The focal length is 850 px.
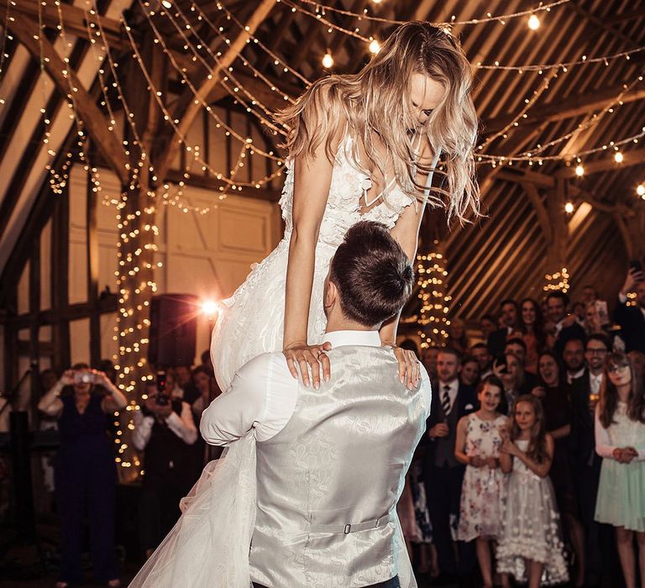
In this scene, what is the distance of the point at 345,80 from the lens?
5.80 feet

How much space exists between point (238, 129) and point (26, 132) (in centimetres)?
311

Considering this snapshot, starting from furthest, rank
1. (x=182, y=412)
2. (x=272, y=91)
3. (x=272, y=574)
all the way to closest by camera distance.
1. (x=272, y=91)
2. (x=182, y=412)
3. (x=272, y=574)

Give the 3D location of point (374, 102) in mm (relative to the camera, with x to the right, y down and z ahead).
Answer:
(104, -386, 1723)

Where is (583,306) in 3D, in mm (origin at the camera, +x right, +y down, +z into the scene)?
(2353, 110, 7699)

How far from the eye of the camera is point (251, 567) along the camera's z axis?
163 centimetres

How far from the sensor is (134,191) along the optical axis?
7938 mm

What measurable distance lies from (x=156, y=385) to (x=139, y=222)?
2513 millimetres

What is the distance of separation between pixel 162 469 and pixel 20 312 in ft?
24.7

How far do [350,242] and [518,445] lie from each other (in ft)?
11.6

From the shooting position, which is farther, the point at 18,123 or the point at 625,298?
the point at 18,123

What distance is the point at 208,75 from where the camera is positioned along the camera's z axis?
7777 mm

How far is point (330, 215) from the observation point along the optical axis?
1.86 m

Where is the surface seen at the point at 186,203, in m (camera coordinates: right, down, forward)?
(-1.82, -1.21, 11.40)

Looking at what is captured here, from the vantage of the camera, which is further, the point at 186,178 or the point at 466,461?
the point at 186,178

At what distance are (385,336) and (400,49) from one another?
0.64 metres

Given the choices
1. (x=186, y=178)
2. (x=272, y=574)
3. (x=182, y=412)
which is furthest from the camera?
(x=186, y=178)

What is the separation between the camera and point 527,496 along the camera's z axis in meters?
4.76

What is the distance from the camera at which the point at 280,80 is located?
1011cm

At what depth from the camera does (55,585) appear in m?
5.57

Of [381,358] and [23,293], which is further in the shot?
[23,293]

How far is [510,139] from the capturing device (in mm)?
11156

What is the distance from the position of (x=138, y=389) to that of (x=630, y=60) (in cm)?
930
